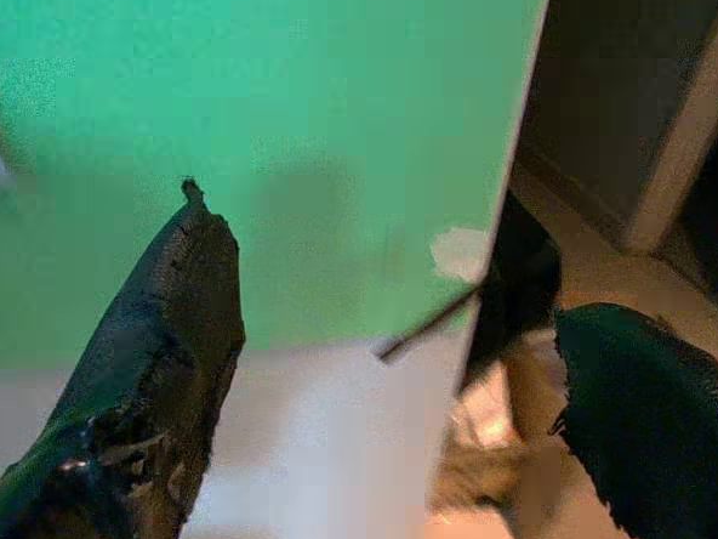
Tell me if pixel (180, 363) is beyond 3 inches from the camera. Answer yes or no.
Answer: no
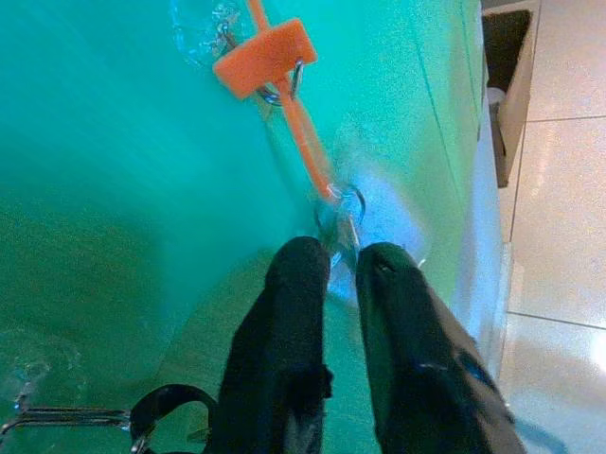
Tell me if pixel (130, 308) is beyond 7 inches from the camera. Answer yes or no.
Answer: no
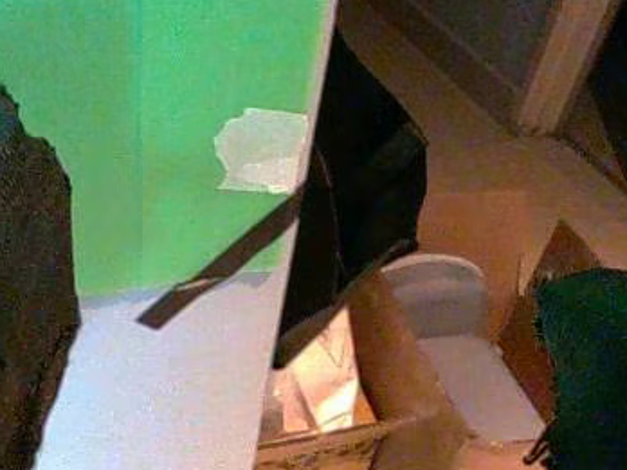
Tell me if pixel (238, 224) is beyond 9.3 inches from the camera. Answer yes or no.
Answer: yes
